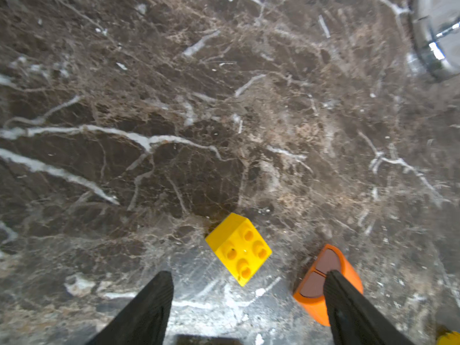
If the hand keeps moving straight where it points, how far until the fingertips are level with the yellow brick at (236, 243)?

36 millimetres.

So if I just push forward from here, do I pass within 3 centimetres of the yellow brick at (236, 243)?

yes

